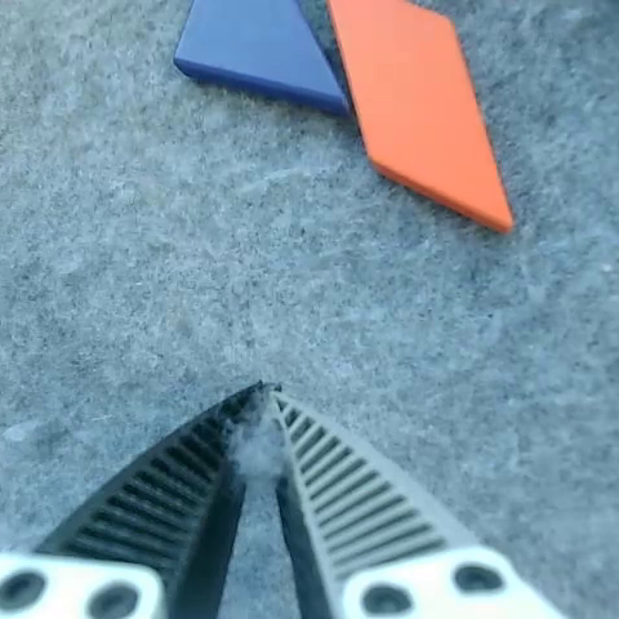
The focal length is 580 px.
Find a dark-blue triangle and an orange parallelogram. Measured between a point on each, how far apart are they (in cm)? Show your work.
Dark-blue triangle: pixel (254, 45), depth ≈ 13.8 cm
Orange parallelogram: pixel (412, 89), depth ≈ 12.8 cm
Difference across the image ≈ 3.8 cm
Depth difference = 13.8 - 12.8 = 1.0 cm
Distance = √(difference across the image² + depth difference²) = √(3.8² + 1.0²) = 3.9 cm
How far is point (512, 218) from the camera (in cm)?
12.9
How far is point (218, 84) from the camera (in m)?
0.15
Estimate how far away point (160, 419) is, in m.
0.15
